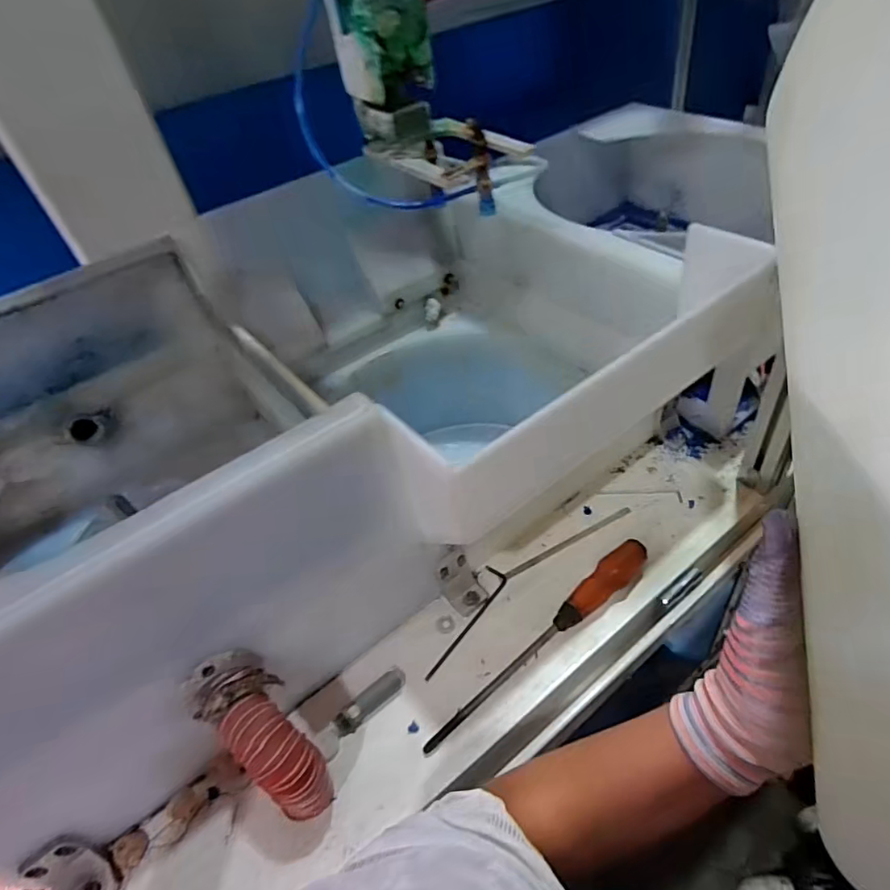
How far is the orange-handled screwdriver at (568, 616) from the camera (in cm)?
56.2
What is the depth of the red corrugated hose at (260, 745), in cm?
46.5
